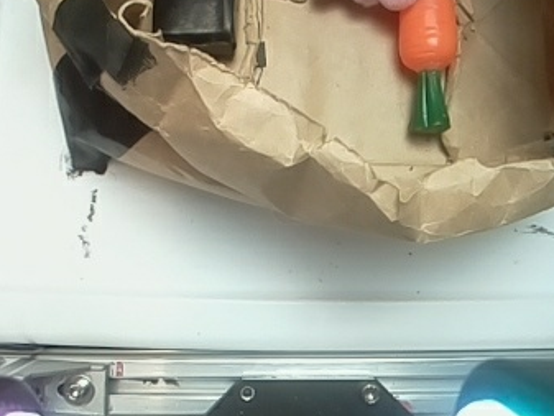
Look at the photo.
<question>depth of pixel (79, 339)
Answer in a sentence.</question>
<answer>In this image, the depth of pixel (79, 339) is roughly 265 millimeters.</answer>
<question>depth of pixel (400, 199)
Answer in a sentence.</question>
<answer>In this image, the depth of pixel (400, 199) is roughly 185 millimeters.</answer>
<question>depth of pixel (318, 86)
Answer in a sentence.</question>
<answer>In this image, the depth of pixel (318, 86) is roughly 283 millimeters.</answer>
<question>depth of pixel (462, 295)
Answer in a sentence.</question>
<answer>In this image, the depth of pixel (462, 295) is roughly 277 millimeters.</answer>
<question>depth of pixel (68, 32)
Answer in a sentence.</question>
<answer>In this image, the depth of pixel (68, 32) is roughly 174 millimeters.</answer>
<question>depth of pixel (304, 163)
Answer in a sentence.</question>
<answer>In this image, the depth of pixel (304, 163) is roughly 176 millimeters.</answer>
